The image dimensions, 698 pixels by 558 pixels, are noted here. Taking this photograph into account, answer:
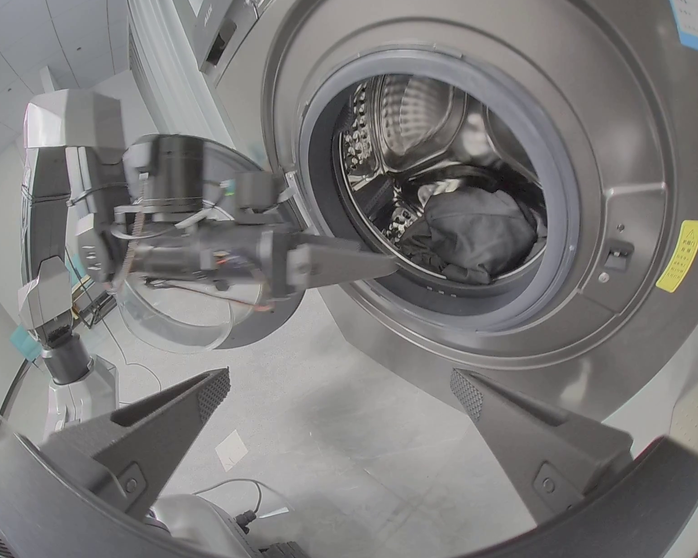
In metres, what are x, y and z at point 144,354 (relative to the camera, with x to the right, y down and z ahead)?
(-1.130, 0.456, 1.011)

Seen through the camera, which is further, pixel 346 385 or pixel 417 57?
pixel 346 385

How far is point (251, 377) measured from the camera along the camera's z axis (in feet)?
2.422

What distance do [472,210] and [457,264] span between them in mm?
86

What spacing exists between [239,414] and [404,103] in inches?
37.02

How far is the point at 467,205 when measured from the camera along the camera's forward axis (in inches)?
12.90

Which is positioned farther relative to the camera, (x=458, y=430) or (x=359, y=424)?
(x=359, y=424)

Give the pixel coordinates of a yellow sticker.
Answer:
[689, 255]

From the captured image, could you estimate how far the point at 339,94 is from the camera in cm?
17.8

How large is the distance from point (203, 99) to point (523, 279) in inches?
61.22

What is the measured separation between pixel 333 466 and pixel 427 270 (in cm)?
48.4

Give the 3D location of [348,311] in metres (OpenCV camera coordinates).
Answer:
(-0.001, 0.074, 0.530)

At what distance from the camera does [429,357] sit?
0.398 metres

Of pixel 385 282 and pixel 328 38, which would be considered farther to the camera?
pixel 385 282

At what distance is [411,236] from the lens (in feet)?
1.340

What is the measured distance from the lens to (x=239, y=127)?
12.69 inches

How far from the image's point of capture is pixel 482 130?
1.065 ft

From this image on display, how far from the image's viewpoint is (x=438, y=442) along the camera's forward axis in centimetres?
44.1
